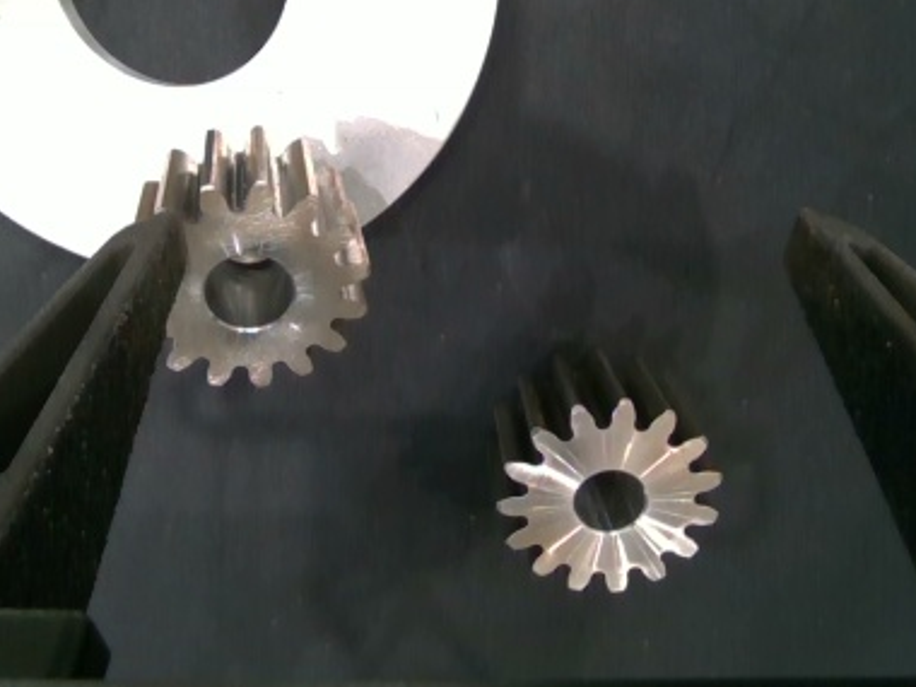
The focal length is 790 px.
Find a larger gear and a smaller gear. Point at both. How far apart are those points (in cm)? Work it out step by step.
Larger gear: at (276, 271), depth ≈ 13.7 cm
Smaller gear: at (608, 485), depth ≈ 17.9 cm
Offset across the image ≈ 8.4 cm
Depth offset = 17.9 - 13.7 = 4.2 cm
Straight-line distance = √(offset across the image² + depth offset²) = √(8.4² + 4.2²) = 9.4 cm
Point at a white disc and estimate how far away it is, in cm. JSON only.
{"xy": [47, 124], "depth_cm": 16.9}
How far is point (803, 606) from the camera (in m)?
0.216
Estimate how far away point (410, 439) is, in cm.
20.1
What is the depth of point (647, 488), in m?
0.173
